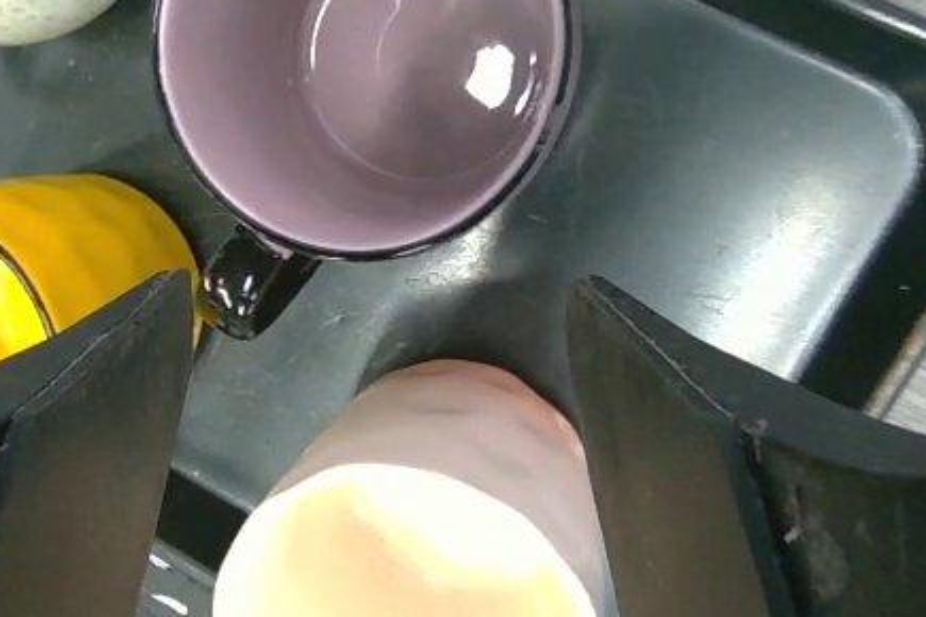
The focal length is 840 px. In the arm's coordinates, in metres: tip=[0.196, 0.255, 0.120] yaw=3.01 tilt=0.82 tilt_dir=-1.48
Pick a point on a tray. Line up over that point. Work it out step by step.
Tray: at (827, 162)
Where the gripper would land: (401, 273)
Gap right in the picture ≈ 0.100 m
Gap up in the picture ≈ 0.019 m
Picture right, in the arm's axes = (cos(yaw), sin(yaw)) = (cos(3.01), sin(3.01)) = (-0.991, 0.131)
Picture up, in the arm's axes = (-sin(yaw), cos(yaw)) = (-0.131, -0.991)
Move = gap right × picture right + gap up × picture up = 0.100 × (-0.991, 0.131) + 0.019 × (-0.131, -0.991) = (-0.102, -0.006) m
New position = tip + move = (0.196, 0.255) + (-0.102, -0.006) = (0.094, 0.249) m
Length of the move = √((-0.102)² + (-0.006)²) = 0.102 m
Already lined up (within 0.02 m)? 0.102 ≥ 0.02, so no
